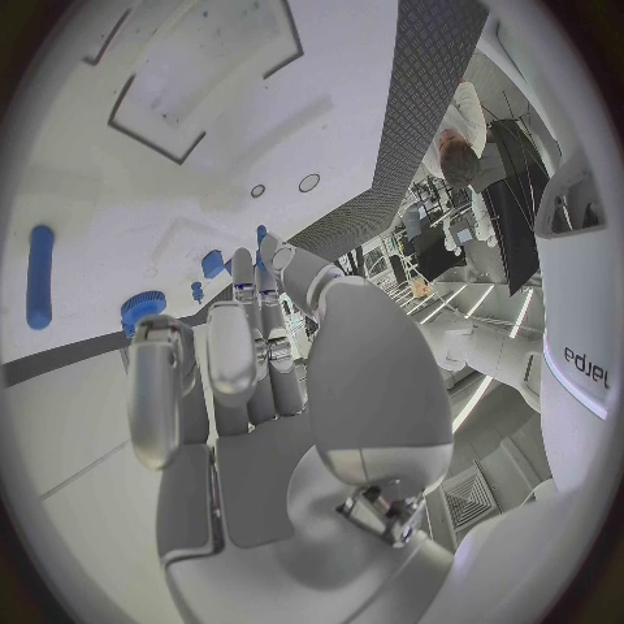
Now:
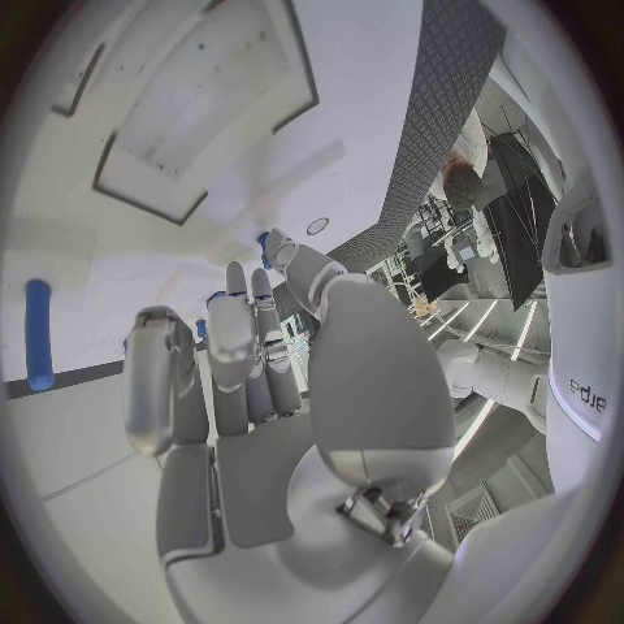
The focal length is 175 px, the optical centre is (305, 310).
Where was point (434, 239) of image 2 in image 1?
[432, 220]
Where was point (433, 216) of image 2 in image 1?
[432, 197]
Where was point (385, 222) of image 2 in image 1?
[379, 190]
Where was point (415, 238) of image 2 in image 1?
[412, 218]
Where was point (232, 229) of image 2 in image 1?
[227, 179]
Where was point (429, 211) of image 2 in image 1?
[428, 192]
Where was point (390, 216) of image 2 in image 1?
[383, 183]
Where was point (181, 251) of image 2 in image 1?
[178, 201]
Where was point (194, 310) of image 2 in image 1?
[190, 270]
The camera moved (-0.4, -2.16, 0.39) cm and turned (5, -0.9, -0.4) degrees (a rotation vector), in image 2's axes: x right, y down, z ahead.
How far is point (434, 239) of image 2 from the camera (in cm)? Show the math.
In image 1: (432, 220)
Lens distortion: too large to triangulate
Depth by eye ≈ 187.5 cm
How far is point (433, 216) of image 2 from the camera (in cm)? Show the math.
In image 1: (432, 197)
Lens distortion: too large to triangulate
Depth by eye ≈ 209.5 cm
